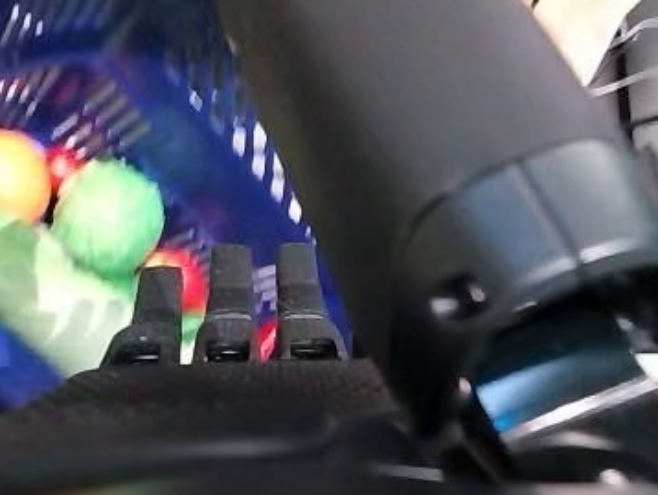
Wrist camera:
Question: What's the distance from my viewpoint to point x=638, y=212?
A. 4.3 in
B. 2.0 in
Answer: B

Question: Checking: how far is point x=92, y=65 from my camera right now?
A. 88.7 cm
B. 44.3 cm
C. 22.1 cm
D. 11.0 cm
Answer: B

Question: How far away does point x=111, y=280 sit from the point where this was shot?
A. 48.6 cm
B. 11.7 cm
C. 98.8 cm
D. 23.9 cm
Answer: A

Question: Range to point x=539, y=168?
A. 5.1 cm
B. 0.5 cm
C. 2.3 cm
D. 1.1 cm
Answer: A

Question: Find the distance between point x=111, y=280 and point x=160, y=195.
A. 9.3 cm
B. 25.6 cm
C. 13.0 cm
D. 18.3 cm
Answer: A

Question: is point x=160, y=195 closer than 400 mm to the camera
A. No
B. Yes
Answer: A

